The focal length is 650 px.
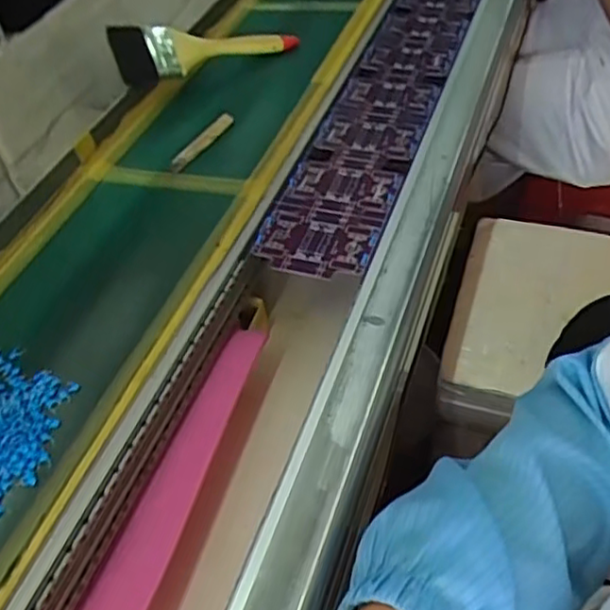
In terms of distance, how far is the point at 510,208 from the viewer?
1.25 metres

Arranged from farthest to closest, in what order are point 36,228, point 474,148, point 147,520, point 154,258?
point 474,148
point 154,258
point 36,228
point 147,520

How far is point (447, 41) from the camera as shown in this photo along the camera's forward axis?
96.1cm

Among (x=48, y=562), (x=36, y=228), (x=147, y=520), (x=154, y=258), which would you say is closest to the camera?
(x=48, y=562)

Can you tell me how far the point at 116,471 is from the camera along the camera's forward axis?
0.46 meters

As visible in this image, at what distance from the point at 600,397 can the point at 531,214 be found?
96.2 cm

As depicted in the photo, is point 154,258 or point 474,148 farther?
point 474,148

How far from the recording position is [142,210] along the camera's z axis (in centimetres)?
72.2

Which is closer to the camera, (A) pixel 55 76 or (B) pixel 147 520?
(B) pixel 147 520

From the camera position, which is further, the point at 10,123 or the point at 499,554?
the point at 10,123

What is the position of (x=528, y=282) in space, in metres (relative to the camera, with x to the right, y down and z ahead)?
(0.290, -0.029, 0.841)

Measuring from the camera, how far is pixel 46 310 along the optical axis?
792 millimetres

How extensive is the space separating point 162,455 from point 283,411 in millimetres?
134

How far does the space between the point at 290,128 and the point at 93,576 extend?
0.51 meters

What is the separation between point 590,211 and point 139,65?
0.88 m

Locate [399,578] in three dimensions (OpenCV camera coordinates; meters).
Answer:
(0.043, 0.123, 0.291)

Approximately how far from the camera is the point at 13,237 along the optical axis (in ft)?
2.08

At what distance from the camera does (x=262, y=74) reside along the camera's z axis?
3.150 feet

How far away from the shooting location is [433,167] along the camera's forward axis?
65.4 cm

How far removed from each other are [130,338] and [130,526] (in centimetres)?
37.8

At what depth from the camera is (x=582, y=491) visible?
0.35m

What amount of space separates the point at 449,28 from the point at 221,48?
0.36m

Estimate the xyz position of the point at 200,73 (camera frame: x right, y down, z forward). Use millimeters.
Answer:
(-149, -330, 924)
